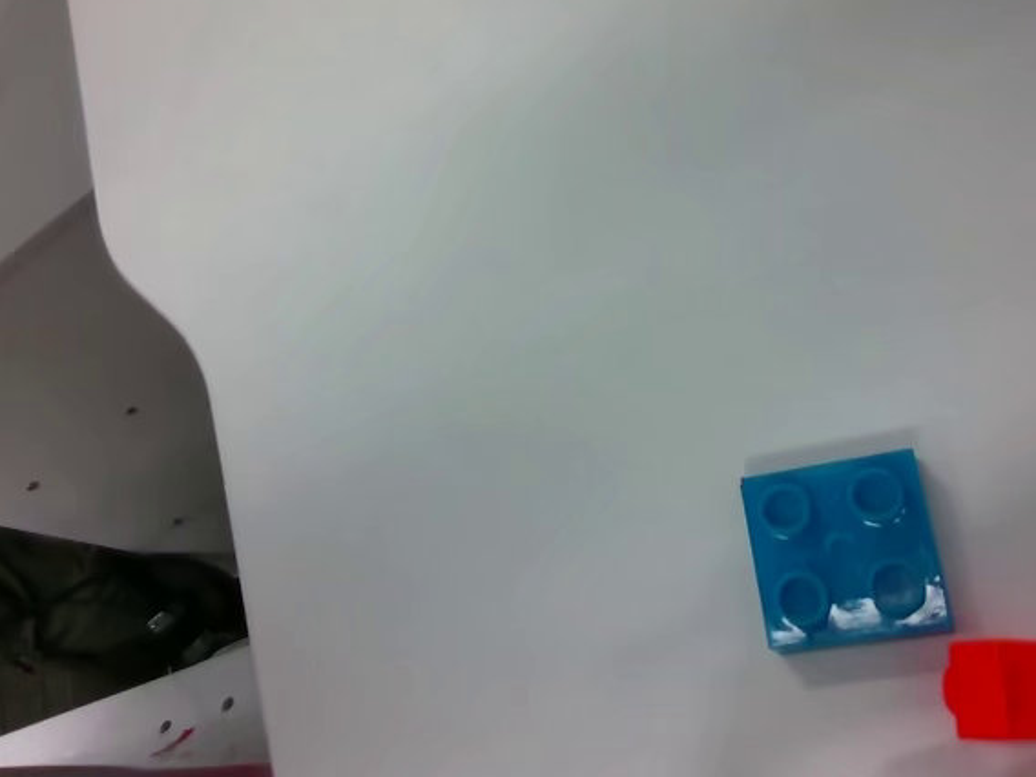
Input: How wide is the blue block where the fingers would close on it? In centimeters, please. A rough figure will do. Say it as you would aloud.
Output: three centimetres
Input: i need the depth for the blue block
In centimeters, please. A rough figure will do. Say it as you would aloud.
Output: twenty centimetres
